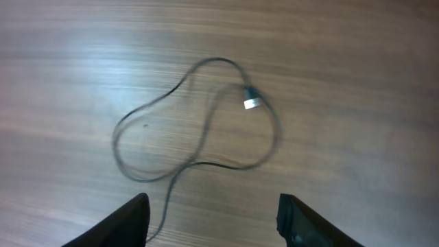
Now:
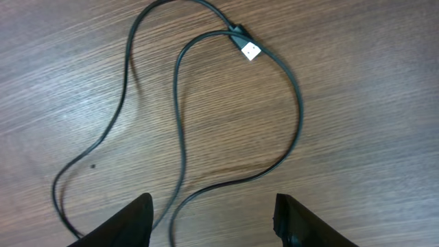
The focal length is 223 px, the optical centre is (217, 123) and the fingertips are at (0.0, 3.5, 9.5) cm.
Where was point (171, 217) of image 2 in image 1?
[176, 174]
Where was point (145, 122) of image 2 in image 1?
[185, 113]
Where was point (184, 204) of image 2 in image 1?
[186, 168]
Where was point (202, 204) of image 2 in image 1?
[196, 172]
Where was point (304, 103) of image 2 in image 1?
[277, 141]
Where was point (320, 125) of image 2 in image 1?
[280, 156]
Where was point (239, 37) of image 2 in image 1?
[253, 92]
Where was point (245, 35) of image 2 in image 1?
[257, 92]
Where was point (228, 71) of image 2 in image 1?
[242, 106]
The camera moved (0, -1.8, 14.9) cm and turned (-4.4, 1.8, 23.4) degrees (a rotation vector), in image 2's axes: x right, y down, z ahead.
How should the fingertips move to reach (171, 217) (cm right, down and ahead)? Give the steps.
Same point in image 1: (176, 174)
Lens distortion: small
Corrected for the turn = (176, 174) rotated by (4.4, -1.8, -23.4) degrees = (190, 170)
Disparity in y = 170 - 217 = -47 px
Pixels from centre = 170 - 123 = 47 px
Depth = (focal length * move down - pixels from centre * move ahead) / disparity = (223 * (-1.8) - 47 * 14.9) / (-47) = (-401.4 - 700.3) / (-47) = -1101.7 / (-47) = 23.4 cm
Right of the camera = (x - centre x) * depth / focal length = (171 - 217) * 23.4 / 223 = -4.8 cm
Down from the camera = (y - centre y) * depth / focal length = (217 - 123) * 23.4 / 223 = 9.9 cm
From the fingertips = (right, down, depth) - fingertips = (-4.8, 9.9, 23.4) - (0.0, 3.5, 9.5) = (-4.8, 6.4, 13.9) cm
Between the fingers? no
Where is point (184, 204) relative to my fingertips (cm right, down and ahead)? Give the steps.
Same point in image 1: (186, 168)
Lens distortion: small
Corrected for the turn = (186, 168) rotated by (4.4, -1.8, -23.4) degrees = (196, 161)
Disparity in y = 161 - 204 = -43 px
Pixels from centre = 161 - 123 = 38 px
Depth = (focal length * move down - pixels from centre * move ahead) / disparity = (223 * (-1.8) - 38 * 14.9) / (-43) = (-401.4 - 566.2) / (-43) = -967.6 / (-43) = 22.5 cm
Right of the camera = (x - centre x) * depth / focal length = (184 - 217) * 22.5 / 223 = -3.3 cm
Down from the camera = (y - centre y) * depth / focal length = (204 - 123) * 22.5 / 223 = 8.2 cm
From the fingertips = (right, down, depth) - fingertips = (-3.3, 8.2, 22.5) - (0.0, 3.5, 9.5) = (-3.3, 4.7, 13.0) cm
Between the fingers? no
